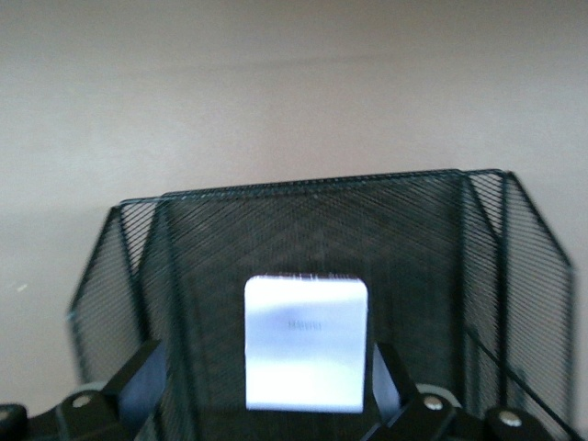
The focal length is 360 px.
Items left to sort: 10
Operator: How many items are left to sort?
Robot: There are 10 items left to sort.
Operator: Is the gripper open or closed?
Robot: Open
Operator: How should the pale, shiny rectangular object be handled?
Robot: Grip it gently by its side edges so that its glossy face doesn't get scratched.
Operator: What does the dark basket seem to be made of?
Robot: It seems to be made of black metal wire mesh.
Operator: From the camera, how far is the spot at pixel (361,181)?
Robot: Somewhere near 284 mm.
Operator: What's the distance to the spot at pixel (322,223) from the camera position?
Robot: 289 mm or so.
Operator: What's the camera's distance to the spot at pixel (500,326)?
Robot: 238 mm.
Operator: distance from camera to the pale phone at (306,342)?
Robot: That's 221 mm.
